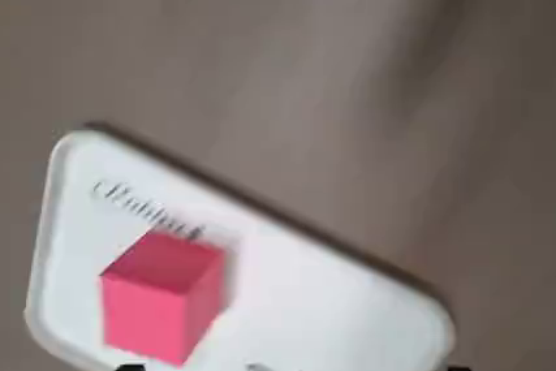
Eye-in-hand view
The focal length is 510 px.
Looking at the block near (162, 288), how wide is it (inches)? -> ~3.5 in
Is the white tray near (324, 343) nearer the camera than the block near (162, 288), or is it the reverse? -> the block
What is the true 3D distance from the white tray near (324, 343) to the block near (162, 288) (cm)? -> ~13.3 cm
